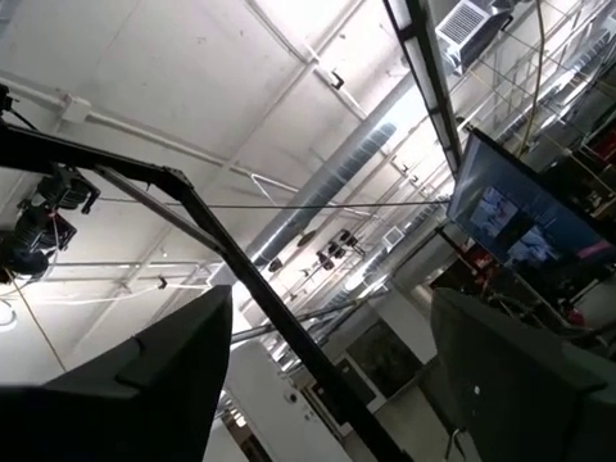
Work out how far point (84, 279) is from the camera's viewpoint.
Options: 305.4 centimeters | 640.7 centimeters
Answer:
305.4 centimeters
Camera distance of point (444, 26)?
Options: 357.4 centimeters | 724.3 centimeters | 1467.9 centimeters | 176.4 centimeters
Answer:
357.4 centimeters
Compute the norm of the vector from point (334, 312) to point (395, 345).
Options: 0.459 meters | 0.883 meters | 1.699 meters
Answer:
0.883 meters
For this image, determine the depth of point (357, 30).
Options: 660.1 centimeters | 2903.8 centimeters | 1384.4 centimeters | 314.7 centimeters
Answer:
314.7 centimeters
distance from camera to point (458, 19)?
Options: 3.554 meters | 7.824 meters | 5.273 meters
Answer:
3.554 meters
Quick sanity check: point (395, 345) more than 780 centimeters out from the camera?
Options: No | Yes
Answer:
No
